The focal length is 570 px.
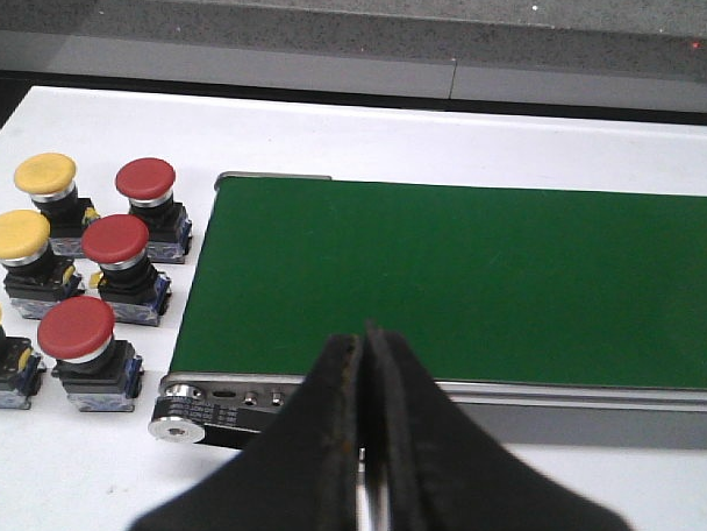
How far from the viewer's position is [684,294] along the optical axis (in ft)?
1.110

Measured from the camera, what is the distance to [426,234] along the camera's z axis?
0.362m

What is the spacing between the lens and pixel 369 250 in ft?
1.153

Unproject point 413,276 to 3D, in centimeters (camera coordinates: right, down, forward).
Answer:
(3.6, 0.7, 34.0)

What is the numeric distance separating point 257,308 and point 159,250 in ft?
0.425

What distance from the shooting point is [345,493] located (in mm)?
70

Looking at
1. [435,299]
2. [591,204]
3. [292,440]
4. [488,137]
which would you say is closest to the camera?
[292,440]

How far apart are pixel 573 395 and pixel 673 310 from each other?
87 millimetres

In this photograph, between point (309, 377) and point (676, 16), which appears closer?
point (309, 377)

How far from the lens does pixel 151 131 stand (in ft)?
1.707

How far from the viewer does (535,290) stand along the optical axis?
0.336 m

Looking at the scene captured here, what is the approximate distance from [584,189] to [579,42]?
130 mm

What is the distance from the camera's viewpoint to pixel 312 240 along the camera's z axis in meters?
0.355

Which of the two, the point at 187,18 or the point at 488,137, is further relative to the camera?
the point at 488,137

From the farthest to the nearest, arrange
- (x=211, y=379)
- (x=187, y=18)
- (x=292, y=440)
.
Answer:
(x=187, y=18)
(x=211, y=379)
(x=292, y=440)

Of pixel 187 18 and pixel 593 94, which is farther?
pixel 593 94

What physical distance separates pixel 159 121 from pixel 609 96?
0.430 meters

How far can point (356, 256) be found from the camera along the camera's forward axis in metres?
0.349

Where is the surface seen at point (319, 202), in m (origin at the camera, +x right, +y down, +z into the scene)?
(-0.023, -0.042, 0.376)

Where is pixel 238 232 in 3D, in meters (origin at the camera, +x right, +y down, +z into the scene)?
(-0.072, -0.021, 0.357)

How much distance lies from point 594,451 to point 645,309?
91mm

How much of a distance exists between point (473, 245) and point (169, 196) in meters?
0.205

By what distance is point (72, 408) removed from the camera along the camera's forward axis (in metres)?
0.353
